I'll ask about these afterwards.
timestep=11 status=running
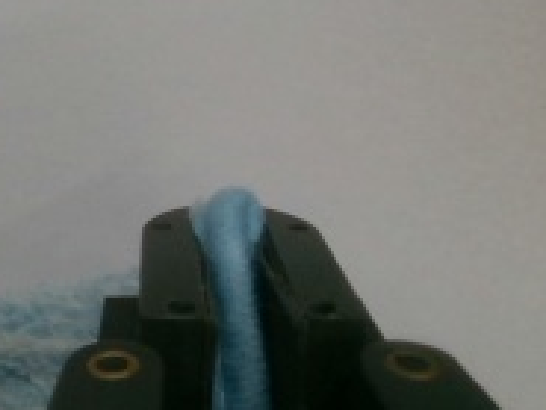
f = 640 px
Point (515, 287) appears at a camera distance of 17.5 centimetres.
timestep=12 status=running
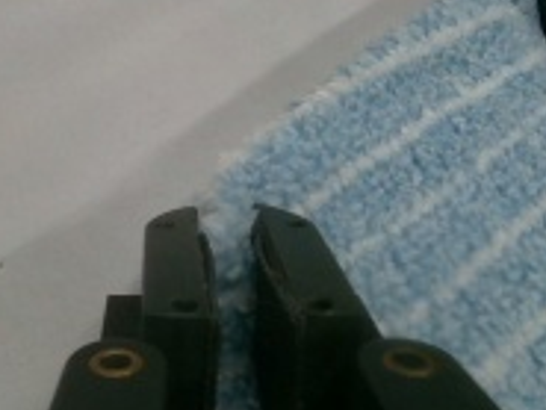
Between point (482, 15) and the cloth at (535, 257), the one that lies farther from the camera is point (482, 15).
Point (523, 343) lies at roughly 11.2 centimetres from the camera.
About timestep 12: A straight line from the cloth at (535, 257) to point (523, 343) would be 1.9 centimetres long.
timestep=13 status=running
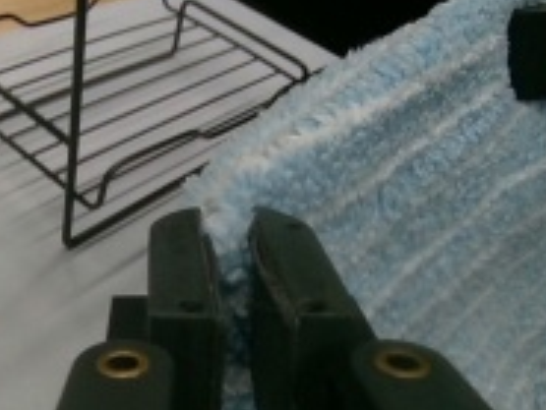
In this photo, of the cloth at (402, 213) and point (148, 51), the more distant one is point (148, 51).
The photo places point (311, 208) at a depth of 12.3 centimetres.
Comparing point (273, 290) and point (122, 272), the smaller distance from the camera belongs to point (273, 290).
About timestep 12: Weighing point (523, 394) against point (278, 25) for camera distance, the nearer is point (523, 394).
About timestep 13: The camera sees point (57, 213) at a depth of 32.1 centimetres.
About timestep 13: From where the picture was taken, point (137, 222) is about 33.4 centimetres away.
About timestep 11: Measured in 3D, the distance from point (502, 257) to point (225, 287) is 10.7 centimetres.
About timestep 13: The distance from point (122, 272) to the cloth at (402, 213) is 18.7 centimetres.
